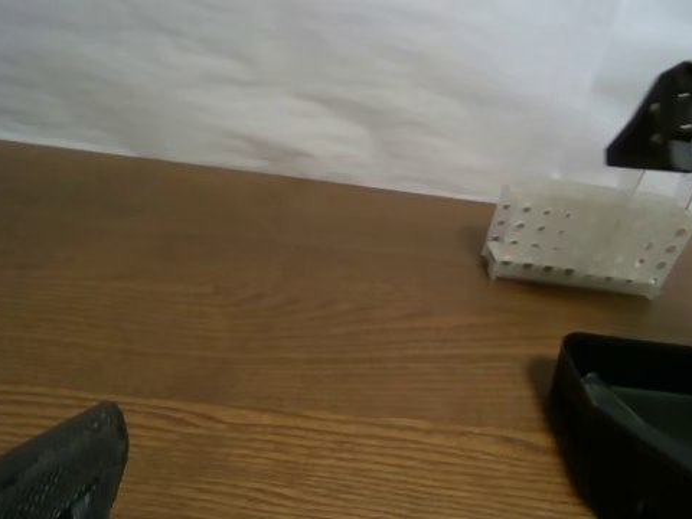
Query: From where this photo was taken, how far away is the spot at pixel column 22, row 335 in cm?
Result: ~33 cm
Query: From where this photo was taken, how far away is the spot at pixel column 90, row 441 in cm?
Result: ~9 cm
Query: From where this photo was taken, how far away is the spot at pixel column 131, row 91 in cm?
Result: ~58 cm
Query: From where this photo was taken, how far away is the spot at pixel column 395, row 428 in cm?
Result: ~31 cm
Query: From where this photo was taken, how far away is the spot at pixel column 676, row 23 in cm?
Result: ~53 cm
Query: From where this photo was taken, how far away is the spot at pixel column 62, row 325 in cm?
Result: ~35 cm
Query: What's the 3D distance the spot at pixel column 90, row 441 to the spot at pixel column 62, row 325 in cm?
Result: ~31 cm
